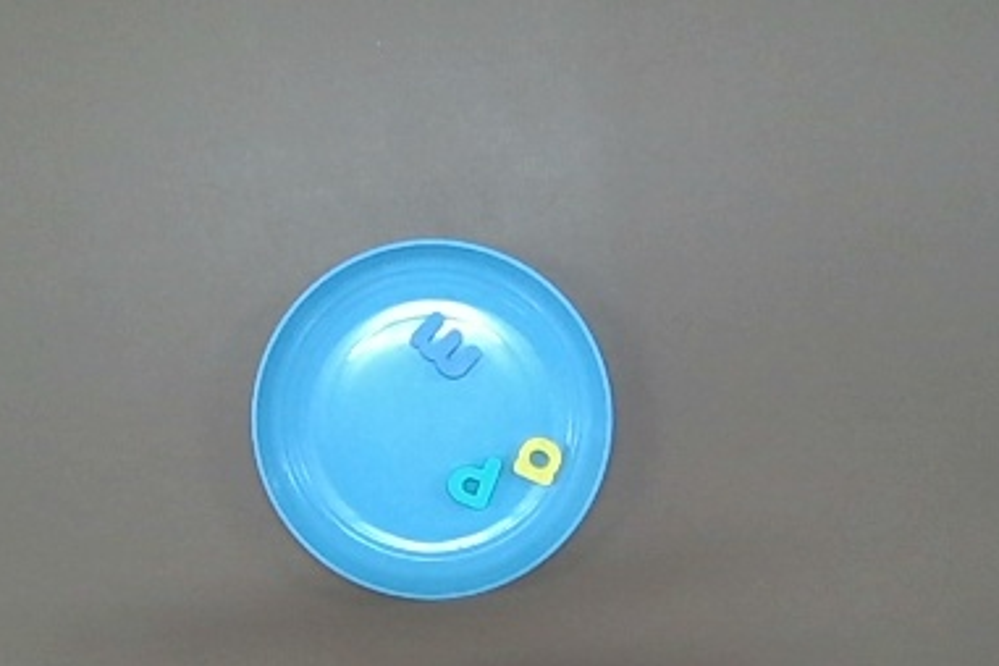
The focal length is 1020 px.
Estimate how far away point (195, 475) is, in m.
0.584
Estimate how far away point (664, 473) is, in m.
0.588
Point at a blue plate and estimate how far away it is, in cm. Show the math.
Location: (357, 420)
Opposite edges: (305, 292), (559, 546)
Size in pixels = √((559 − 305)² + (546 − 292)²) = 359 px
True size ≈ 19.9 cm
Distance = focal length × true size / size in pixels = 1020 × 19.9 / 359 = 56.5 cm
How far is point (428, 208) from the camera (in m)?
0.568
